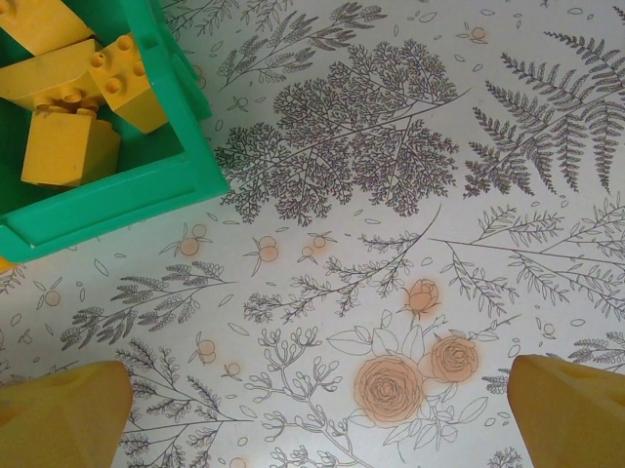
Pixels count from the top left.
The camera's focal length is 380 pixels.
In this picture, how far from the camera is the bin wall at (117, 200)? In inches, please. It's about 7.5 in away.
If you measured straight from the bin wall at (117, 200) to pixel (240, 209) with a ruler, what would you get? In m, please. ~0.066 m
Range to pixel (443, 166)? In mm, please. I'd estimate 224 mm.
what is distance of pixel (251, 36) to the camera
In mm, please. It's 235 mm away.
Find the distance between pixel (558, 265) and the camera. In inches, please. 8.6 in, roughly.
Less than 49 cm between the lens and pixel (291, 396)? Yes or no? Yes
